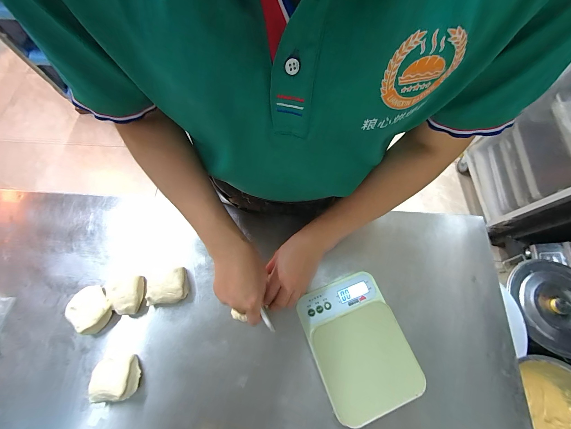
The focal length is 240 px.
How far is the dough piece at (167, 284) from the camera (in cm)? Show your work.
Opposite edges: (146, 286), (189, 286)
Actual size ≈ 7.6 cm
Size in pixels = 189 - 146 = 43 px
Depth = focal length × actual size / size in pixels = 240 × 7.6 / 43 = 42.4 cm
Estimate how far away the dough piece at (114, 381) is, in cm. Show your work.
Opposite edges: (90, 378), (140, 378)
Actual size ≈ 7.9 cm
Size in pixels = 140 - 90 = 50 px
Depth = focal length × actual size / size in pixels = 240 × 7.9 / 50 = 37.9 cm
